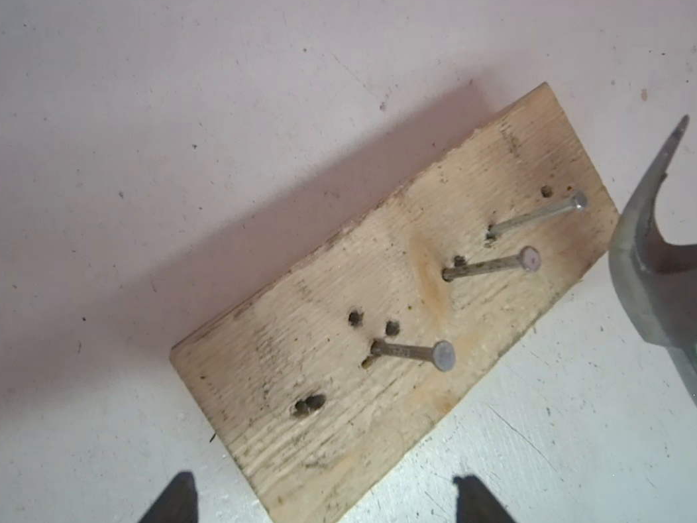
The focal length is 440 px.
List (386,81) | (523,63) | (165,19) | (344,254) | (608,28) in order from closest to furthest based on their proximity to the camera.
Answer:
(344,254), (165,19), (386,81), (523,63), (608,28)

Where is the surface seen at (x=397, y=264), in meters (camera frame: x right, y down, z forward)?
(0.019, 0.001, 0.176)

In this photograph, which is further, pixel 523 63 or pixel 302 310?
pixel 523 63

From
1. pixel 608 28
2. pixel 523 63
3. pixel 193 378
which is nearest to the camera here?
pixel 193 378

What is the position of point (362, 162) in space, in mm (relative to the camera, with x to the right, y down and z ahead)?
(6, -46, 217)

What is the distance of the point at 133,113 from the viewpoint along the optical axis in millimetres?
181

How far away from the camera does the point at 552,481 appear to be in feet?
0.793

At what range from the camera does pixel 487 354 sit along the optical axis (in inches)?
7.40

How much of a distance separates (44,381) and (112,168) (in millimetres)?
81

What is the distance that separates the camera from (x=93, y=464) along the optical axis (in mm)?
166

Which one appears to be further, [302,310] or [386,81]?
[386,81]

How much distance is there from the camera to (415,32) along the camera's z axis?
236 millimetres

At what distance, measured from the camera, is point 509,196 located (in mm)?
199

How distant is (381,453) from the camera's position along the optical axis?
0.548 ft

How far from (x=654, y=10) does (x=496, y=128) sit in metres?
0.203

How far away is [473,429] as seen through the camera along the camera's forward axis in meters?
0.227

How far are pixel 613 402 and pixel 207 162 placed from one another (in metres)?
0.249

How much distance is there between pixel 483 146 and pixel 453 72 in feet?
0.219

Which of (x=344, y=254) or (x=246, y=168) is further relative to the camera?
(x=246, y=168)

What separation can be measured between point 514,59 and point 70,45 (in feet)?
0.744

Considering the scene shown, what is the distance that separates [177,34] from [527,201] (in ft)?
0.559

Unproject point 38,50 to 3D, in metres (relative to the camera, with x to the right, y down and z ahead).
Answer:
(-0.126, -0.080, 0.170)

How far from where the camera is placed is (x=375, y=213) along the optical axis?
0.175 m
